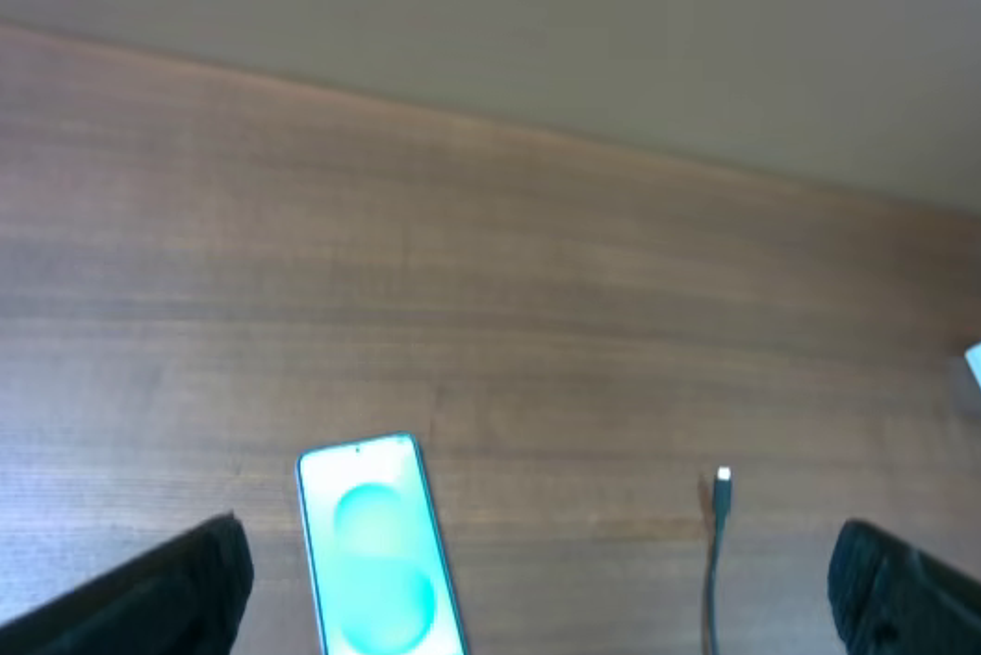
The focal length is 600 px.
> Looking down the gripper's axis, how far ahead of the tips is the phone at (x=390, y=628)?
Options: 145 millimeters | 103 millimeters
145 millimeters
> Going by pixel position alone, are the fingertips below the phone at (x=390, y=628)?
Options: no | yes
no
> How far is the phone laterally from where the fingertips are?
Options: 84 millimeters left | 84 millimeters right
84 millimeters left
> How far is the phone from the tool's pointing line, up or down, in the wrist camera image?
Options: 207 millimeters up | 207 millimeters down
207 millimeters down
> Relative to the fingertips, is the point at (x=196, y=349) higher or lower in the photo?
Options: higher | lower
higher
